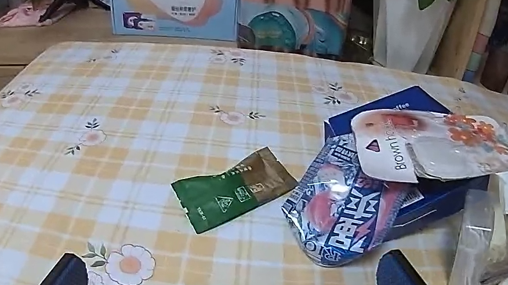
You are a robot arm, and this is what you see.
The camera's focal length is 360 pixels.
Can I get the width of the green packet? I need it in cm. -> approx. 4.2 cm
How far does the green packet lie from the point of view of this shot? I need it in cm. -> approx. 31.2 cm
